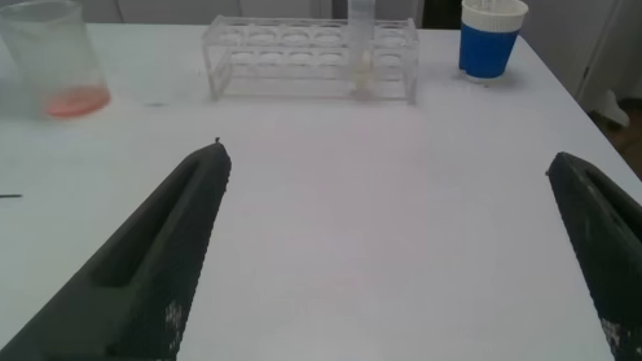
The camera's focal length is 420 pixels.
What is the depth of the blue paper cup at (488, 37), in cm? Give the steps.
Actual span ≈ 6.4 cm
Opposite edges: (462, 36), (516, 39)
Apparent span = √((516 − 462)² + (39 − 36)²) = 54 px
Depth = focal length × actual span / apparent span = 420 × 6.4 / 54 = 49.8 cm
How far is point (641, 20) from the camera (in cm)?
157.0
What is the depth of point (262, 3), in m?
1.281
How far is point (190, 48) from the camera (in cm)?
60.9
